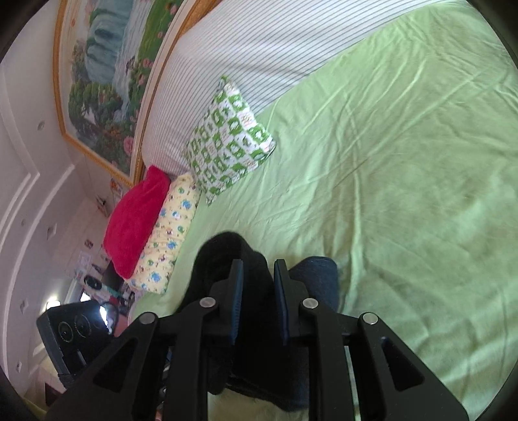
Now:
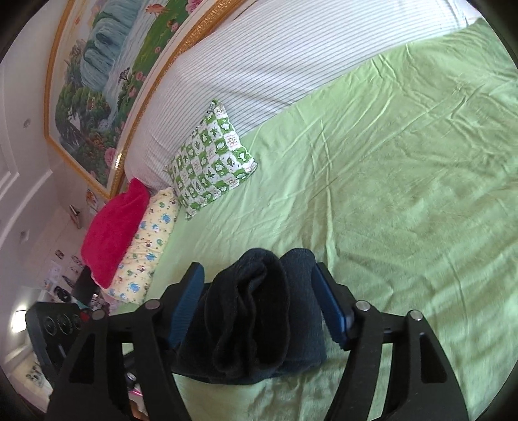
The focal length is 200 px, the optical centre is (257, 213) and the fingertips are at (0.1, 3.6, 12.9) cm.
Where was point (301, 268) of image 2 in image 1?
[318, 284]
